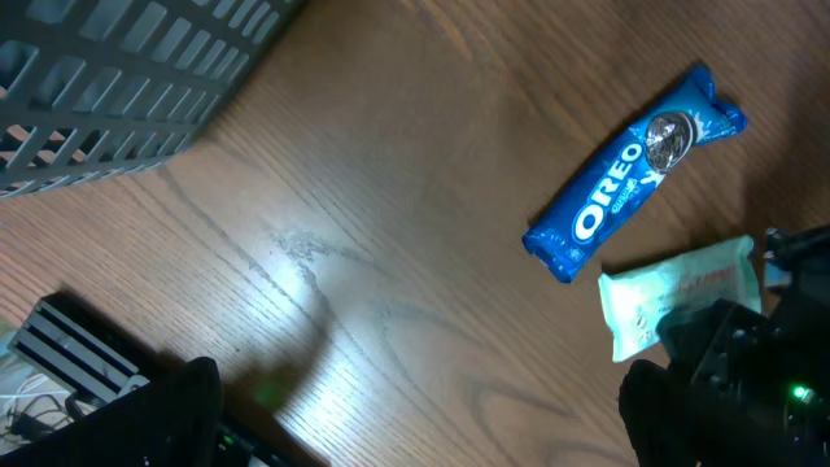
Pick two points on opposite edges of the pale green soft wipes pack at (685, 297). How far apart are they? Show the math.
True size ≈ 13.1 cm
Opposite edges: (605, 319), (757, 278)
Size in pixels = sqrt((757 - 605)^2 + (319 - 278)^2) = 157 px
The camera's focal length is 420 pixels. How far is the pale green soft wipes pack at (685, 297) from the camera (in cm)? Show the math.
Distance = focal length * true size / size in pixels = 420 * 13.1 / 157 = 35.0 cm
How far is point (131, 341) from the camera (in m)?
0.388
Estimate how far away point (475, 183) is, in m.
0.361
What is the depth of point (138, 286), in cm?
37.9
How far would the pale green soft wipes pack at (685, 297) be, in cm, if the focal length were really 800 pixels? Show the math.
Distance = focal length * true size / size in pixels = 800 * 13.1 / 157 = 66.8 cm
